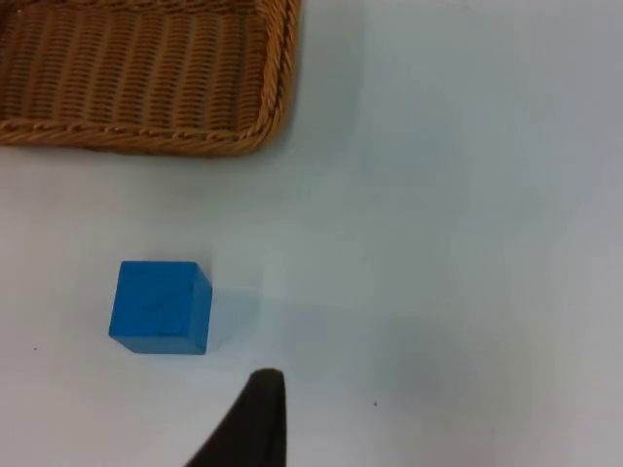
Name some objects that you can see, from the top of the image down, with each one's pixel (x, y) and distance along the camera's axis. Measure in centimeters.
brown wicker basket: [200, 78], 47.8 cm
blue cube: [159, 306], 36.5 cm

